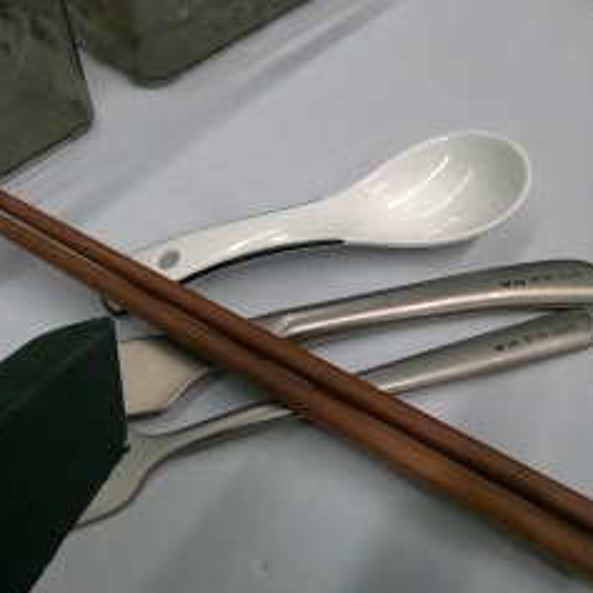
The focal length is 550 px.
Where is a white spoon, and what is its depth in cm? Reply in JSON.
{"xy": [449, 186], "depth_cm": 17.6}
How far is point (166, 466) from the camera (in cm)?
12.7
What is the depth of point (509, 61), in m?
0.26
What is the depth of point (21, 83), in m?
0.16
